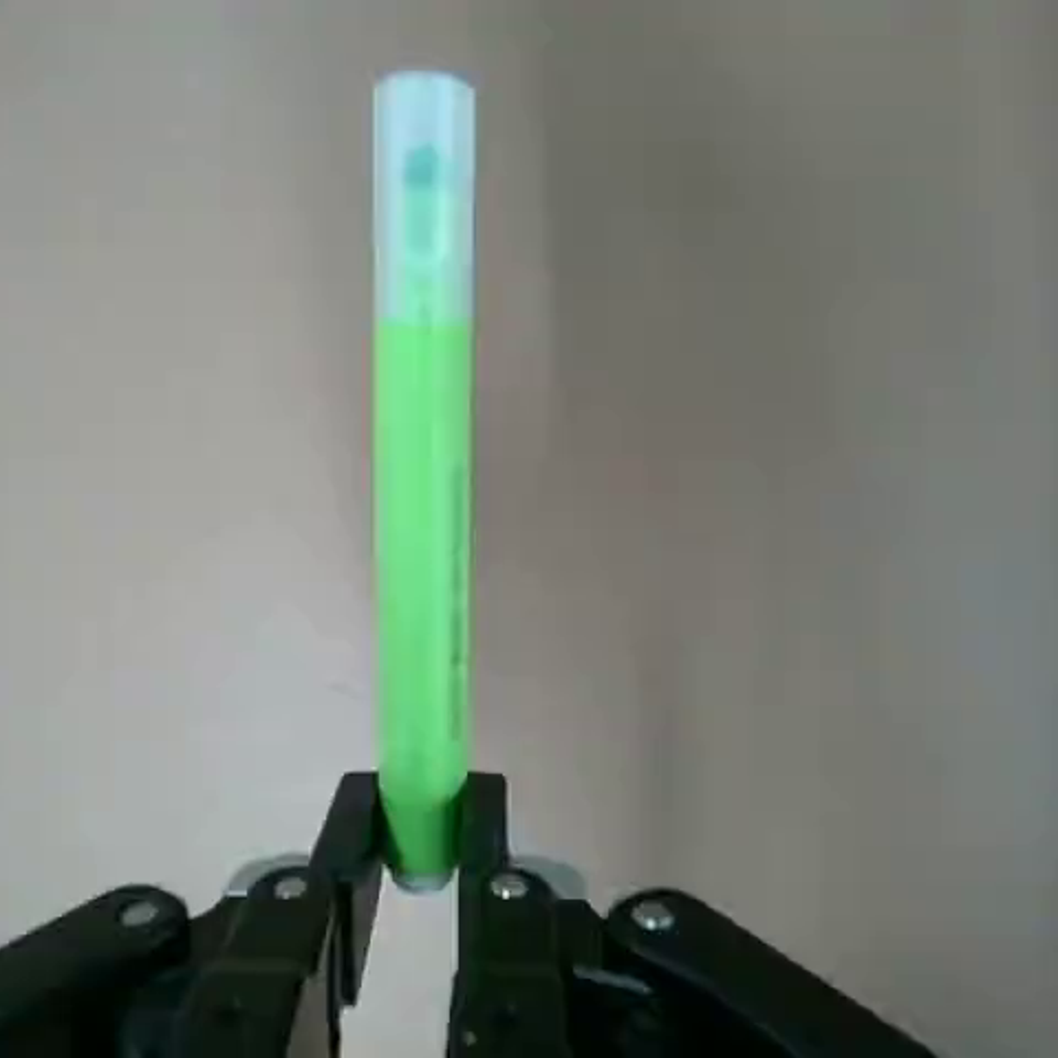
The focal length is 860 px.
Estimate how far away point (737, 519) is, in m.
0.327
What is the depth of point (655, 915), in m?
0.101
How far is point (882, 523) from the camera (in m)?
0.326
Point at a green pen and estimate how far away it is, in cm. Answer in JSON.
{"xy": [422, 463], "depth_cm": 13.2}
